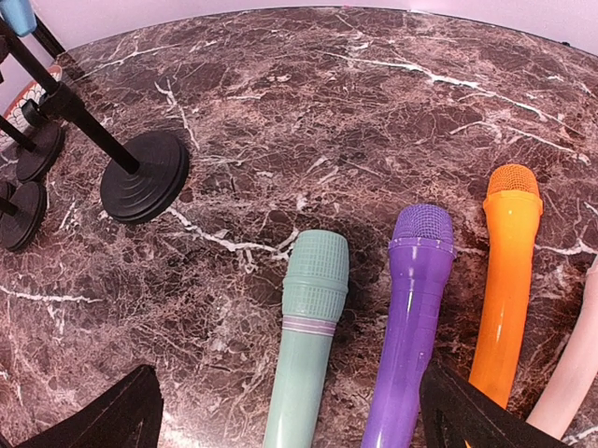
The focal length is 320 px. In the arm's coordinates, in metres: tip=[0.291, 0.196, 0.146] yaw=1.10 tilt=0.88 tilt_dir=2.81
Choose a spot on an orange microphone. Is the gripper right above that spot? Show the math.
Orange microphone: at (514, 203)
Spot straight below the gripper: (321, 374)
Gap right in the picture ≈ 0.145 m
Gap up in the picture ≈ 0.101 m
Picture right, in the arm's axes = (cos(yaw), sin(yaw)) = (cos(1.10), sin(1.10)) = (0.454, 0.891)
Picture up, in the arm's axes = (-sin(yaw), cos(yaw)) = (-0.891, 0.454)
Move = gap right * picture right + gap up * picture up = 0.145 * (0.454, 0.891) + 0.101 * (-0.891, 0.454) = (-0.024, 0.175) m
New position = tip + move = (0.291, 0.196) + (-0.024, 0.175) = (0.267, 0.371) m
Length of the move = sqrt((-0.024)^2 + 0.175^2) = 0.177 m
Lined up (within 0.02 m)? 0.177 >= 0.02, so no
